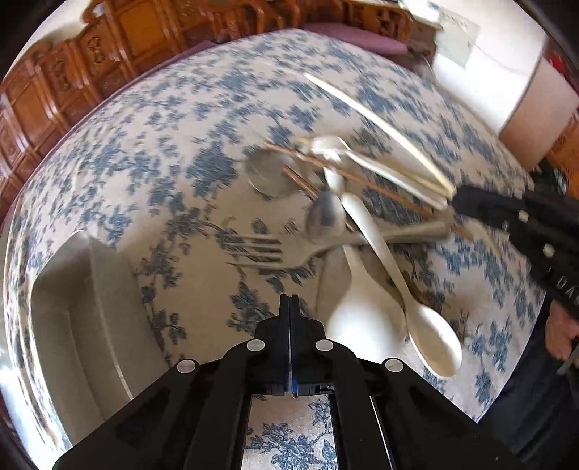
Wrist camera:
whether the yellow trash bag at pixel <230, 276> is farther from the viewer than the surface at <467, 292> I don't see a yellow trash bag.
How far does the table at pixel <203, 119> lie from the point of view of this shot? About 231 millimeters
